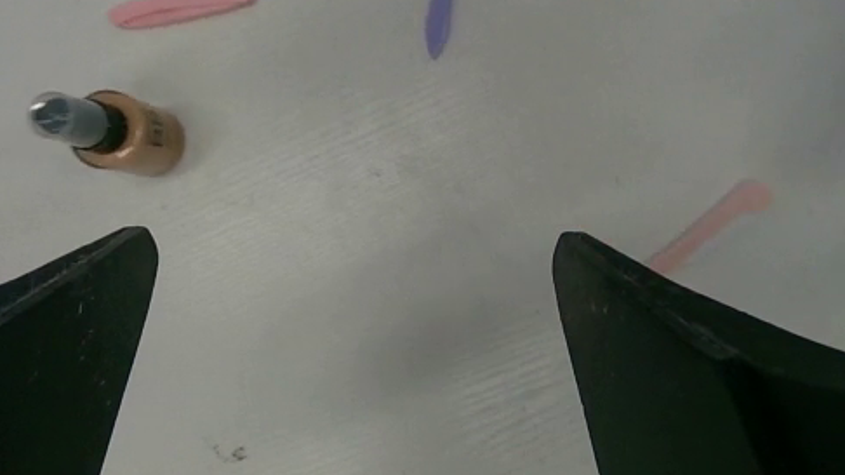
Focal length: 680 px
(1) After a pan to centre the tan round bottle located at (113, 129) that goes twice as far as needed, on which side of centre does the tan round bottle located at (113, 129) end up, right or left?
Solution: right
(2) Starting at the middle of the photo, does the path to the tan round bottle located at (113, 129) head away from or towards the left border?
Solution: towards
